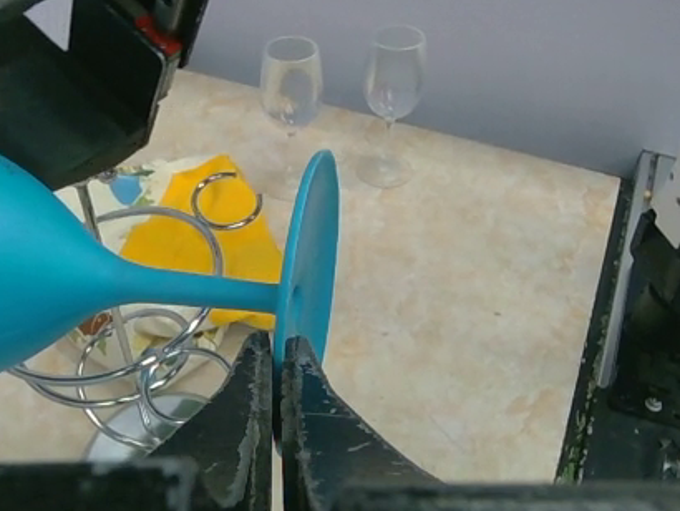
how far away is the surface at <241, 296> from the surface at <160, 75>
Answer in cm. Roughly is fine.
Roughly 12 cm.

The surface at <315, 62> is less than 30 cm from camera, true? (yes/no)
no

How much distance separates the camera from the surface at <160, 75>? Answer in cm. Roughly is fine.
About 24 cm from the camera.

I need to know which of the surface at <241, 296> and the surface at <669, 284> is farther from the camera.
The farther one is the surface at <669, 284>.

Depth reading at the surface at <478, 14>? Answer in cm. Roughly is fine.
Around 82 cm.

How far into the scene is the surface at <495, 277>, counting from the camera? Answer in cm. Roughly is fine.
70 cm, roughly.

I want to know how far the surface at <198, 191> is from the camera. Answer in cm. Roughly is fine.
The depth is 72 cm.

